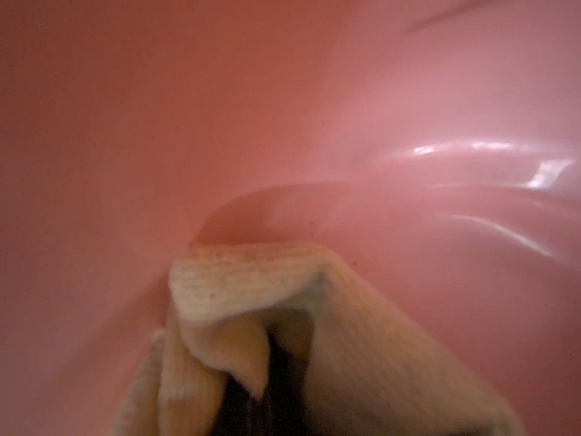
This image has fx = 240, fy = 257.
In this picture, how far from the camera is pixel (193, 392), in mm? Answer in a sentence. From where the picture was taken, pixel (193, 392) is about 59 millimetres away.
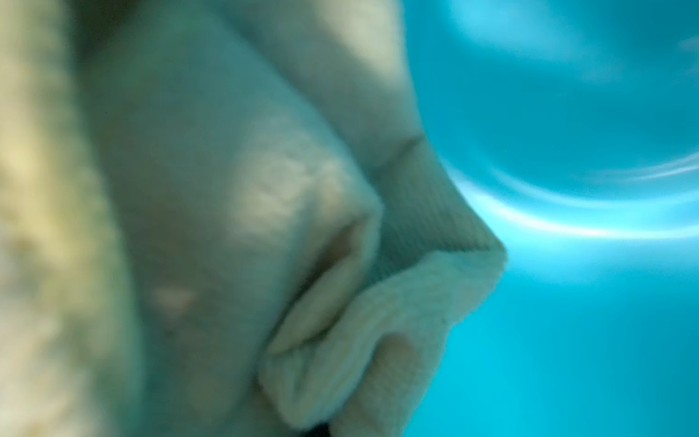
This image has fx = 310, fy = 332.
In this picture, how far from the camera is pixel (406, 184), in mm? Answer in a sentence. From where the picture was taken, pixel (406, 184) is about 79 millimetres away.
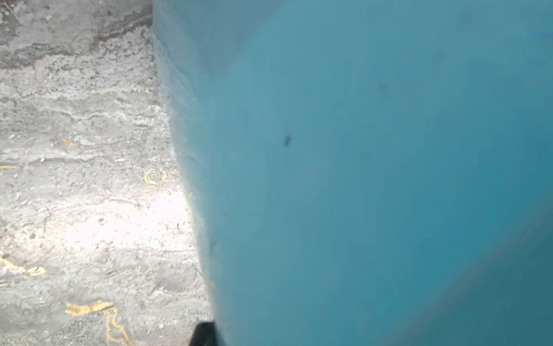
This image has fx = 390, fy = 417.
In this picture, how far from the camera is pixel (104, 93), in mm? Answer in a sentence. From where the picture was taken, pixel (104, 93) is about 208 millimetres away.
